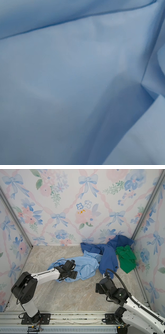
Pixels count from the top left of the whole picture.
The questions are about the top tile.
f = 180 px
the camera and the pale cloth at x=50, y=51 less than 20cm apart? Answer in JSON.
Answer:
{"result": true}
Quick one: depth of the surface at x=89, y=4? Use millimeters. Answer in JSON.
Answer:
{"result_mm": 117}
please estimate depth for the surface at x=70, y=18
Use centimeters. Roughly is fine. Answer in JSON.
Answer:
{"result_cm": 12}
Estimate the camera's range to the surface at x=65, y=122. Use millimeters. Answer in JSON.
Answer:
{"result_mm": 113}
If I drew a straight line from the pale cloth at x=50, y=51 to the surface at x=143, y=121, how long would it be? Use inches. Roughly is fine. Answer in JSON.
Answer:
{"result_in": 3}
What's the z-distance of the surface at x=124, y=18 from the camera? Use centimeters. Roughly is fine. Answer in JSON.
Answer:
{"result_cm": 12}
